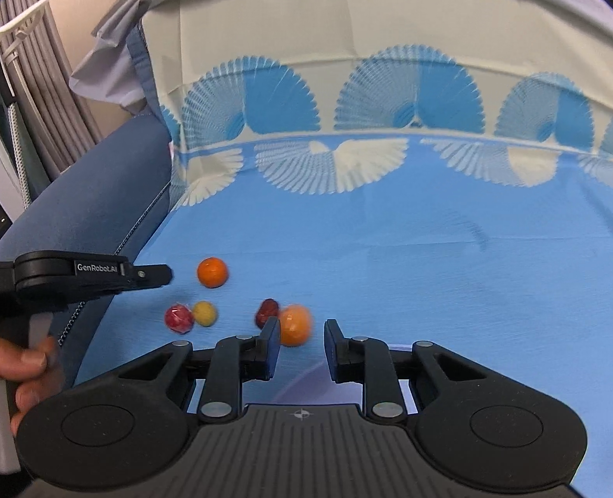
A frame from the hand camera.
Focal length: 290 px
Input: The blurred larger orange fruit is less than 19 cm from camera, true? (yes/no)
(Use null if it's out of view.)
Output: no
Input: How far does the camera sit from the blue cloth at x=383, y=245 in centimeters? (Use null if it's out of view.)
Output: It's about 32.5 cm away.
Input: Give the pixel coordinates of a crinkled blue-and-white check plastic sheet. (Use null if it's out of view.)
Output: null
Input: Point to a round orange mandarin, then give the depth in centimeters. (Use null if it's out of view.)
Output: x=212, y=271, 32.1 cm
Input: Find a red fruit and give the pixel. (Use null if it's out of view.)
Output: x=179, y=318
